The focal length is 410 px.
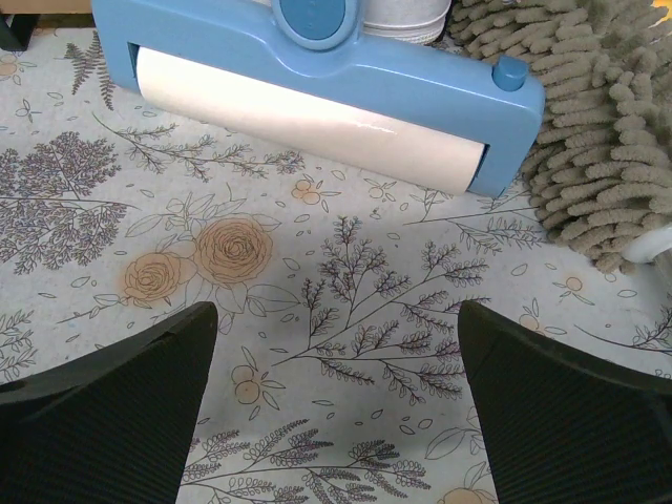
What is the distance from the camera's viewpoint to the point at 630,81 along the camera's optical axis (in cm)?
18.8

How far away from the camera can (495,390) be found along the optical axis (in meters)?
0.115

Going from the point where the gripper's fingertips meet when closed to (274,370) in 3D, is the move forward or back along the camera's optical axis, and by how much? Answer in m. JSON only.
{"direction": "forward", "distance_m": 0.031}

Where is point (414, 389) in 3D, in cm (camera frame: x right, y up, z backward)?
(3.4, -5.8, -18.2)

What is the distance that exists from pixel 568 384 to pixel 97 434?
0.296ft

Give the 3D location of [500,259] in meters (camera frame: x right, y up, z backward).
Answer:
(0.086, -0.001, -0.216)

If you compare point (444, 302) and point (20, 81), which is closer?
point (444, 302)

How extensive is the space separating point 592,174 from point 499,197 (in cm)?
5.2

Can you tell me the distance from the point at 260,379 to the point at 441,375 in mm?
81

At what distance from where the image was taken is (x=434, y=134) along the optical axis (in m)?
0.198

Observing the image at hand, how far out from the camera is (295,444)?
16.7cm

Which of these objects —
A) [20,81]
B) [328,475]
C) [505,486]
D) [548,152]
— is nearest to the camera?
[505,486]

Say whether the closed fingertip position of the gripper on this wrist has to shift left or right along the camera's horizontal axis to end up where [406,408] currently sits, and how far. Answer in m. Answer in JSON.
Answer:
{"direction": "right", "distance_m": 0.030}

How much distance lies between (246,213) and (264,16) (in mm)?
94

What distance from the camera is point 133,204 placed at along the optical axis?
21.2 centimetres

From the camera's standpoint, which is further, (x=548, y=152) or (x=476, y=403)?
(x=548, y=152)

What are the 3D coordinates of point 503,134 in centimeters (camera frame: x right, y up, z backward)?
(7.7, 5.7, -18.9)

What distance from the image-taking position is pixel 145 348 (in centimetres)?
9.8

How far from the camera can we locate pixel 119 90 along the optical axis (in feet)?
0.810

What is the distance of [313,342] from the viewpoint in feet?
0.614

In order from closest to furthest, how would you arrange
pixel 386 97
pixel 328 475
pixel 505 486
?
1. pixel 505 486
2. pixel 328 475
3. pixel 386 97

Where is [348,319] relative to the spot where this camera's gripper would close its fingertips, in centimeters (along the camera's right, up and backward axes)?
(0.5, -1.1, -4.4)

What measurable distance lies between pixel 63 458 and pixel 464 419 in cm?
15.4

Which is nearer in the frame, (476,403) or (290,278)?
(476,403)

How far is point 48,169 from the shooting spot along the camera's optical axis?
0.218 m

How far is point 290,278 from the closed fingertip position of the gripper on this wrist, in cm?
5.7

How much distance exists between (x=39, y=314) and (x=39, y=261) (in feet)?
0.090
